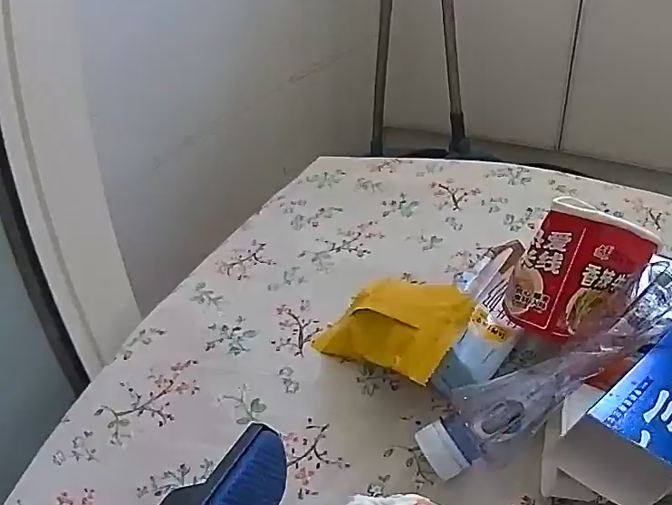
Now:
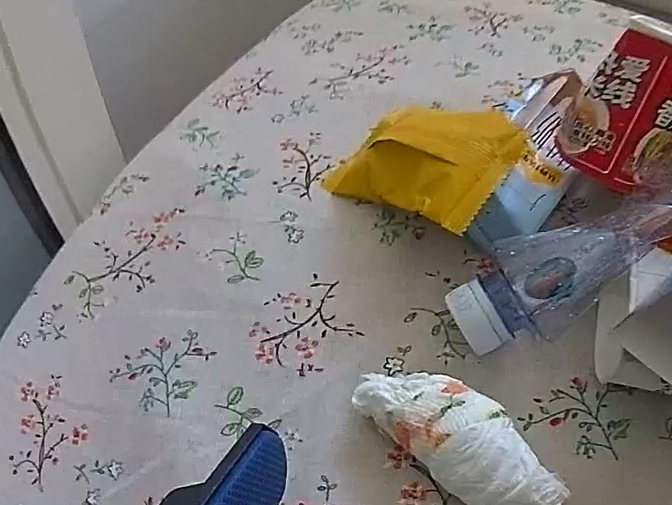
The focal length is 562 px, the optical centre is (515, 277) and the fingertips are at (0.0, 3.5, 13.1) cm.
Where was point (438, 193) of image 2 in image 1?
[406, 352]
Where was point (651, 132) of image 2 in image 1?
[579, 292]
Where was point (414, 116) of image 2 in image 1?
[385, 289]
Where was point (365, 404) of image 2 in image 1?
out of view
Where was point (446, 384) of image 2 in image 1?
[416, 501]
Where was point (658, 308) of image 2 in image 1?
[579, 433]
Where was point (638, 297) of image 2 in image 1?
[567, 426]
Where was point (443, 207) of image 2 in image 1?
[410, 363]
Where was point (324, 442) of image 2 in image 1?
out of view
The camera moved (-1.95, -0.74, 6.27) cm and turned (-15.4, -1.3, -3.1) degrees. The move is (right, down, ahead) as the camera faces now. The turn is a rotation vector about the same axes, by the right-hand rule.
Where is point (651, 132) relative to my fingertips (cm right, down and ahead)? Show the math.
Same point in image 1: (579, 292)
Lens distortion: too large to triangulate
Depth: about 26.7 cm
Right of the camera: about 6.8 cm
Down from the camera: about -7.2 cm
From the fingertips = (right, down, depth) - fingertips = (6.8, -7.2, 26.7) - (0.0, 3.5, 13.1) = (6.8, -10.7, 13.6) cm
Between the fingers? no
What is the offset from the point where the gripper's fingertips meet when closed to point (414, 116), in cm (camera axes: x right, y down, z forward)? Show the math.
Same point in image 1: (385, 289)
Lens distortion: too large to triangulate
Depth: about 28.8 cm
Right of the camera: about -5.4 cm
Down from the camera: about -8.6 cm
From the fingertips = (right, down, depth) - fingertips = (-5.4, -8.6, 28.8) - (0.0, 3.5, 13.1) = (-5.4, -12.1, 15.7) cm
Between the fingers? no
